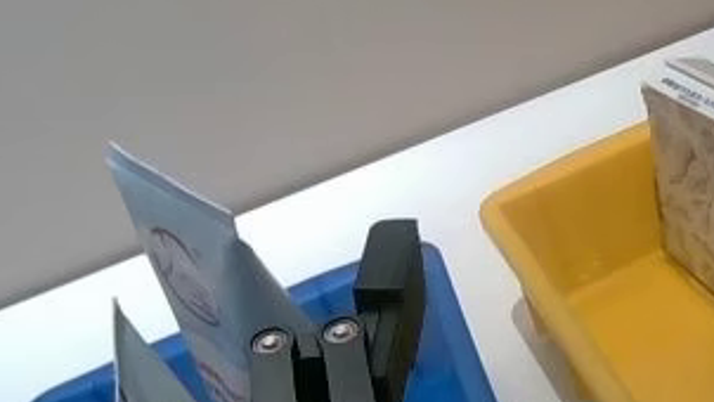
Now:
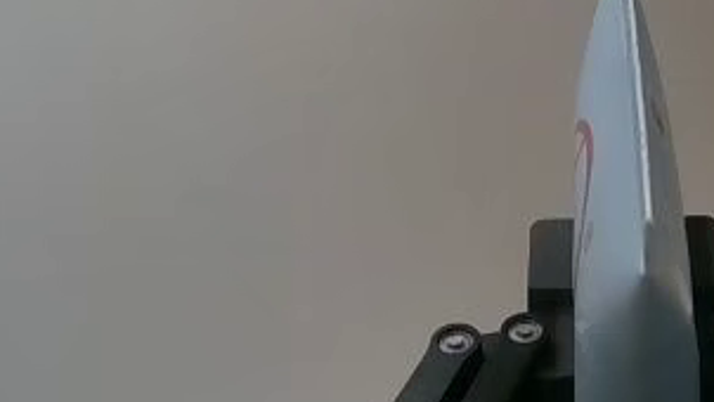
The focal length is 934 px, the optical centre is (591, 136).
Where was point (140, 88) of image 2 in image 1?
out of view
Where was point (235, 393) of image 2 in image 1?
[156, 35]
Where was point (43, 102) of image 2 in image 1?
out of view
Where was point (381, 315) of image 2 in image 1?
out of view
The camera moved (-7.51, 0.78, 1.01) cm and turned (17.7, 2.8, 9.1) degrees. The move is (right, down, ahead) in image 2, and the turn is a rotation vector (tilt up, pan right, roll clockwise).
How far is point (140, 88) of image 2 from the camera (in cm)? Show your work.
In image 1: out of view, so can't triangulate
Depth ≈ 43.2 cm
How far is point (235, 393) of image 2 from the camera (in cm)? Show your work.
In image 1: (156, 35)
Lens distortion: small
Without the rotation = (156, 35) rotated by (-17.7, -2.8, -9.1) degrees = (99, 405)
Disparity in x = 99 - 235 = -136 px
Pixels from centre = 99 - 591 = -492 px
Depth = (focal length * move right - pixels from centre * move ahead) / disparity = (934 * (-7.51) - (-492) * 1.01) / (-136) = (-7014.34 - (-496.92)) / (-136) = -6517.42 / (-136) = 47.9 cm
